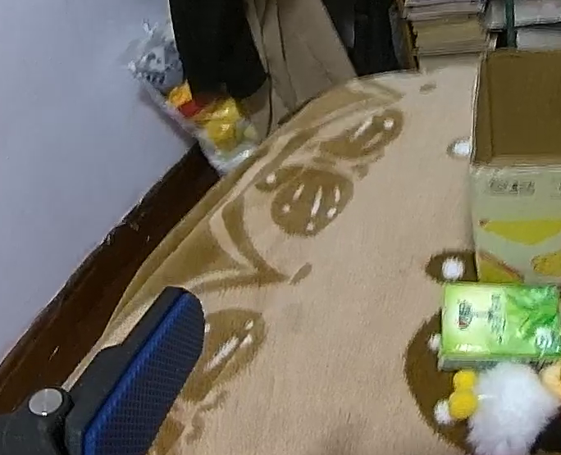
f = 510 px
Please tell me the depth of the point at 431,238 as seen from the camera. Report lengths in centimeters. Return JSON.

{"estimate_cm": 38.5}

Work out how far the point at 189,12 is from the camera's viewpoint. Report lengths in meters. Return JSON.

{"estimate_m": 1.036}

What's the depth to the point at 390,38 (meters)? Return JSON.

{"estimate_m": 1.185}

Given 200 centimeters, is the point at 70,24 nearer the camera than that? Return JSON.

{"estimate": true}

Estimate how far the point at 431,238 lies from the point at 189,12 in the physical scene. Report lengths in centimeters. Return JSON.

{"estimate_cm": 86.8}

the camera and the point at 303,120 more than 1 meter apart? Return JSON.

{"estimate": false}

